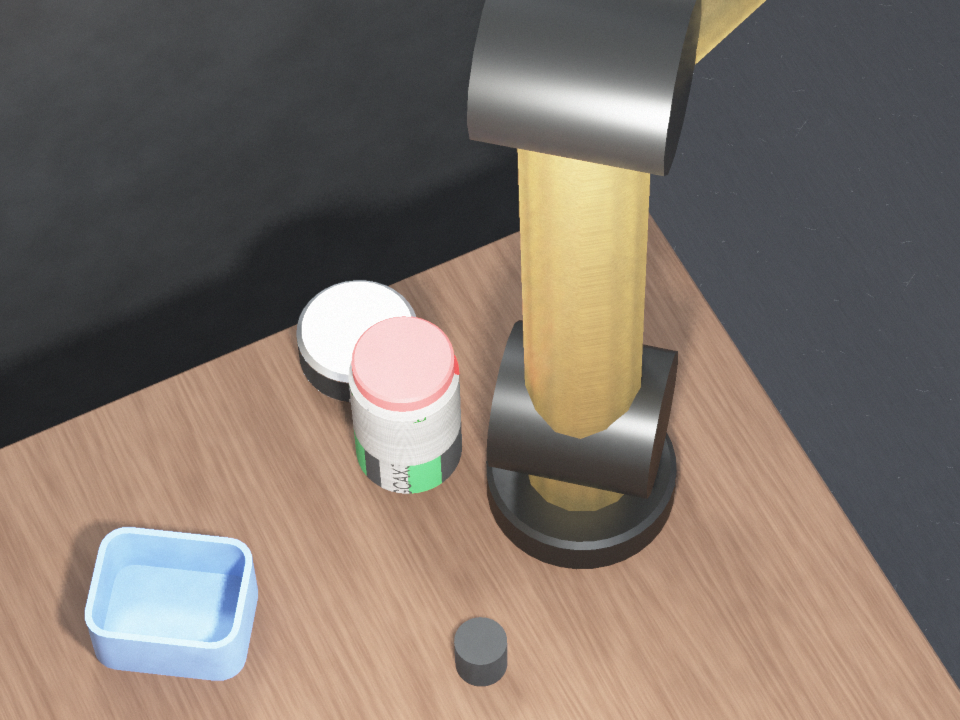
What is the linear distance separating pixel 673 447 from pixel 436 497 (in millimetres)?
168

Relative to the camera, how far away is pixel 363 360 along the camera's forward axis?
1.85 meters

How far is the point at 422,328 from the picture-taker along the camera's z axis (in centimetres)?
186.4

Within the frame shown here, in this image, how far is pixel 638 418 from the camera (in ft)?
5.89

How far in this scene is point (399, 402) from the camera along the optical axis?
1836 millimetres

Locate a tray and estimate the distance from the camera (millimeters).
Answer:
(172, 603), 1892 millimeters

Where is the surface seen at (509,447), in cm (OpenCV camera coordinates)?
(1.9, 5.6, 181.9)

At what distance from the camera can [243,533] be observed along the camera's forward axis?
6.309ft

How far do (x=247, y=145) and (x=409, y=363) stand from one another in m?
0.38

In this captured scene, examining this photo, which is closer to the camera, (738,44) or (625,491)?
(625,491)

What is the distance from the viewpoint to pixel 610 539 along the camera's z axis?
1877 mm

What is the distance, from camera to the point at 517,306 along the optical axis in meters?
2.02

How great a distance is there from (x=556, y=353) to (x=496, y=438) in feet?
0.40

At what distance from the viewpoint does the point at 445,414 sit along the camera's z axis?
1.87m

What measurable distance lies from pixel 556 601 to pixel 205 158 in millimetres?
481

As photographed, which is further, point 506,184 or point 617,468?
point 506,184

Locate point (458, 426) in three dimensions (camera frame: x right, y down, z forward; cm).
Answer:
(-1.4, 4.5, 190.7)

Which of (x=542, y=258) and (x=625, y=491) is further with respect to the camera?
(x=625, y=491)
